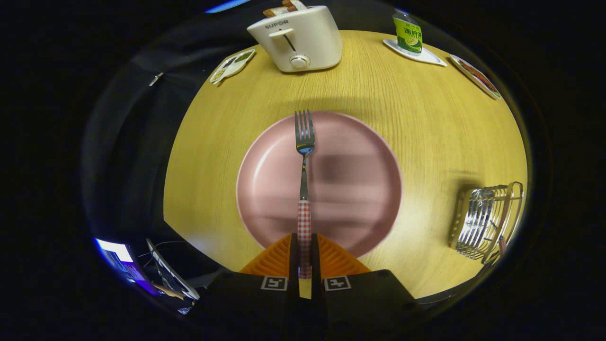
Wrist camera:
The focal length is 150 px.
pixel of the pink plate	(x=265, y=180)
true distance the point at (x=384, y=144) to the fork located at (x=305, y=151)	9.4 centimetres
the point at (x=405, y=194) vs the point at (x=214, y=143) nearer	the point at (x=405, y=194)
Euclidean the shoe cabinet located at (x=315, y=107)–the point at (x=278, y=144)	shoe cabinet not found
